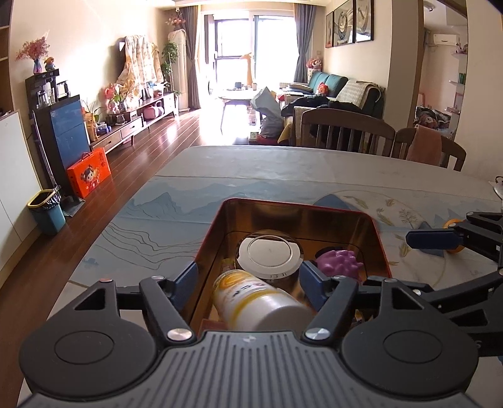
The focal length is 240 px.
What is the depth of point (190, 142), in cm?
288.7
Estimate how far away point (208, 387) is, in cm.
4.1
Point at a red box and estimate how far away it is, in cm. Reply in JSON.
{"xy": [90, 170], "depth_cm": 180.6}
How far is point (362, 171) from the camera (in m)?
0.50
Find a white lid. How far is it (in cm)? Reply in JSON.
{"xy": [268, 257], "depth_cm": 25.0}
